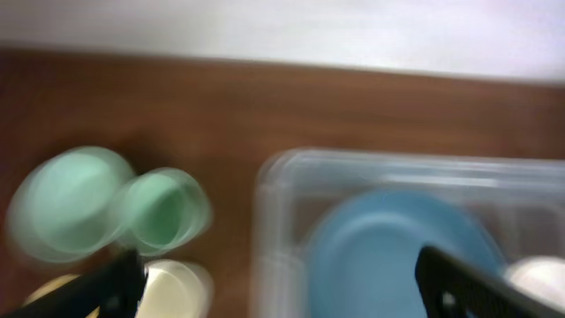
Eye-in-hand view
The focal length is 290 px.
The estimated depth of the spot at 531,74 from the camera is 40.9cm.
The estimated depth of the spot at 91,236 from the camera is 34.4cm.
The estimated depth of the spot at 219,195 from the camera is 37.7cm.
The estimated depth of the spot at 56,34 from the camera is 39.9cm.
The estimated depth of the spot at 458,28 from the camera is 33.9cm.
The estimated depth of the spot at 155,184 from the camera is 31.6cm.
